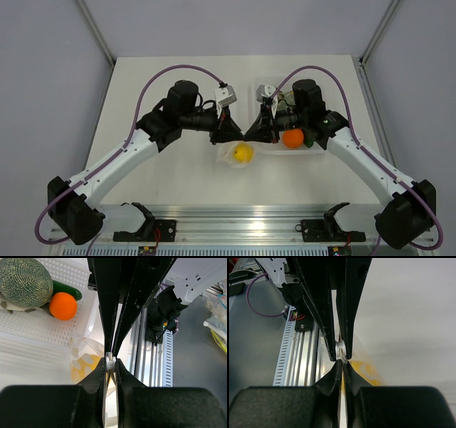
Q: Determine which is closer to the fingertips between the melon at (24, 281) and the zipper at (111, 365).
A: The zipper.
